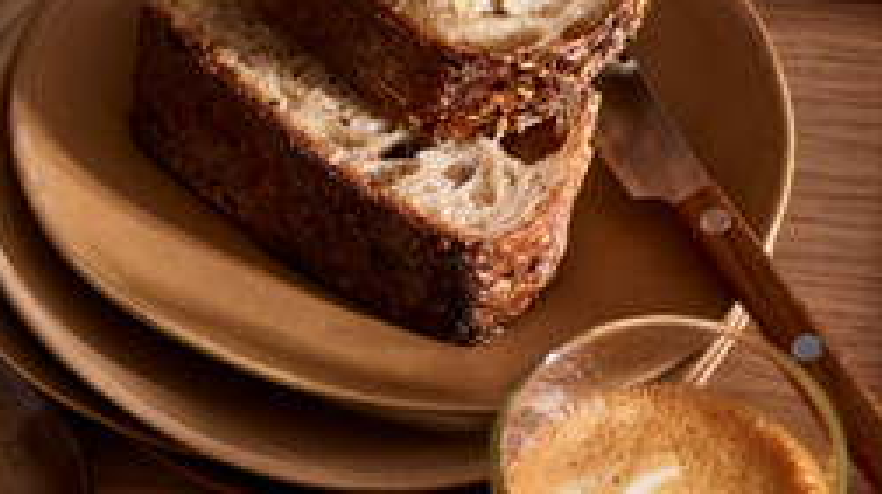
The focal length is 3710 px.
### i need the depth for the butter knife located at 757,285
I need it in cm. No need to be exact.
84 cm

### How far is the beige ceramic plate located at 285,303 from me, looking through this camera? I need it in cm. No need to be exact.
86 cm

### Tell me if point 446,296 is nearer to the camera than 60 cm. Reply YES or NO.
NO

### Between the beige ceramic plate located at 285,303 and the butter knife located at 757,285, how far is it? I need it in cm. No need to be exact.
11 cm

### Give me the depth of point 365,471. I need it in cm. No need to be exact.
83 cm

### I'd like the distance from the camera to point 257,201. I need it in cm. No need to be exact.
88 cm

### how far is point 446,296 from point 201,113 in real life
I need it in cm. No need to be exact.
8 cm

